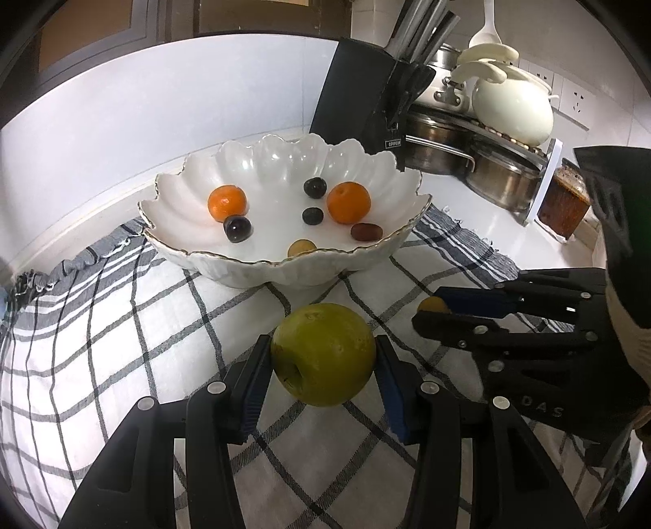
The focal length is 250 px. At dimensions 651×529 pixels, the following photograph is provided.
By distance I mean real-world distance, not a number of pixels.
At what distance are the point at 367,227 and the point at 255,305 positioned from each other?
0.12m

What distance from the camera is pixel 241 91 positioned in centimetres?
29.6

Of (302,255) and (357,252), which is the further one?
(357,252)

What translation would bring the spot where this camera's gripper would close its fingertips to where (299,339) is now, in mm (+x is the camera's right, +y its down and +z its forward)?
(-9, -10, -35)

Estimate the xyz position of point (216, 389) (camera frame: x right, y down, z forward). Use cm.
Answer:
(-3.6, 3.8, 7.4)

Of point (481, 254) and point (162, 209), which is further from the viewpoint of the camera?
point (481, 254)

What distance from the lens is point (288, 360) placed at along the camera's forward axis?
0.10m

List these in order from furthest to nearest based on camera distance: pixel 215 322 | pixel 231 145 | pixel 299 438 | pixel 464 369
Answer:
pixel 231 145 → pixel 215 322 → pixel 464 369 → pixel 299 438

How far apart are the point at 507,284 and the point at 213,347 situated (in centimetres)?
20.6

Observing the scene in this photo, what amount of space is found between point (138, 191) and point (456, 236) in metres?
0.43

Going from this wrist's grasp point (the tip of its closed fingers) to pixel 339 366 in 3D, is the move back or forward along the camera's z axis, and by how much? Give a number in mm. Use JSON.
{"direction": "back", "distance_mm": 38}

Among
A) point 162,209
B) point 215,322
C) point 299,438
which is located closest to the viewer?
point 299,438

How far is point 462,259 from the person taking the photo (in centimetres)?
24.7

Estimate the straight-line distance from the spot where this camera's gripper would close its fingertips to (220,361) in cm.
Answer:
8.0

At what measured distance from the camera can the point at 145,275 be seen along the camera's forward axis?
0.691ft

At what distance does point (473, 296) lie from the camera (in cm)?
13.8

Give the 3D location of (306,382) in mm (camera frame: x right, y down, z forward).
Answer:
(-6, 41, 91)

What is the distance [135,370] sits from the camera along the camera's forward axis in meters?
0.14

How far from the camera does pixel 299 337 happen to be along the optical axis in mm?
96

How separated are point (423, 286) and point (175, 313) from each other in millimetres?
220

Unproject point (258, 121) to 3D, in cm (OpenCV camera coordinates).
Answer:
(-10.7, -26.0, 35.1)

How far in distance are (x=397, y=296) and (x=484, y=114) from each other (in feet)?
1.18

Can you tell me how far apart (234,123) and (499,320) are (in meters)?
0.44

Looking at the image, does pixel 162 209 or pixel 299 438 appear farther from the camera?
pixel 162 209

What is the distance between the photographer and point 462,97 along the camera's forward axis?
0.32 m

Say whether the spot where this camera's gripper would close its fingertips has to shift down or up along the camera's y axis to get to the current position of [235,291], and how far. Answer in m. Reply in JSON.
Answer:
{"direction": "up", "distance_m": 0.022}

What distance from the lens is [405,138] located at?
1.109 ft
